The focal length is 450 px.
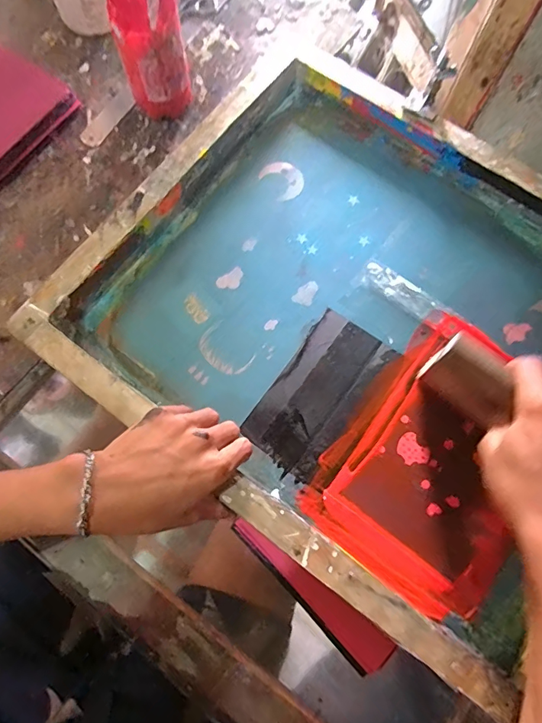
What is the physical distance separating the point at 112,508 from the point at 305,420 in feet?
0.64

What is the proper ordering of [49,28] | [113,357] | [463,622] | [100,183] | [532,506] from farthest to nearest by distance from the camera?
[49,28]
[100,183]
[113,357]
[463,622]
[532,506]

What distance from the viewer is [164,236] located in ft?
1.56

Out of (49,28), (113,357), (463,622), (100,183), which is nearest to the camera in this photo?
(463,622)

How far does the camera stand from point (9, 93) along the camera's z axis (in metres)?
0.48

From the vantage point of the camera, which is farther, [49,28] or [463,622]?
[49,28]

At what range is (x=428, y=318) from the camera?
45.1 centimetres

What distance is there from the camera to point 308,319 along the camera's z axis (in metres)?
0.45

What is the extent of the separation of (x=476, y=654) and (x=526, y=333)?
29.3 cm

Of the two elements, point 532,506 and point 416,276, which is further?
point 416,276

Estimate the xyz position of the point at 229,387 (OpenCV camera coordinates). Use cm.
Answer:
(-4.0, 2.6, 42.8)

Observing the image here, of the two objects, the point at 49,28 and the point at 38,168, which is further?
the point at 49,28

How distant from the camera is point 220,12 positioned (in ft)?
1.89

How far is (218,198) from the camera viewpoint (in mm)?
495

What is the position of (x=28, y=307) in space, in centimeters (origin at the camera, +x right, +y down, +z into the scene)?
(-22.1, -4.9, 40.5)

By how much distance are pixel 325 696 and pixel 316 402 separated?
2.210 ft

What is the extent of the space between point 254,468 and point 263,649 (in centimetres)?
16.4

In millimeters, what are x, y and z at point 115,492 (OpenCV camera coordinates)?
(-102, 86, 289)

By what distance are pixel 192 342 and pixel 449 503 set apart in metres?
0.28

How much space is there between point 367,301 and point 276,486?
20.7cm

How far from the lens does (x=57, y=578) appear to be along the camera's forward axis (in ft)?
1.43

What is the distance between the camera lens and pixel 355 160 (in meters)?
0.52

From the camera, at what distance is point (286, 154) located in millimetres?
512
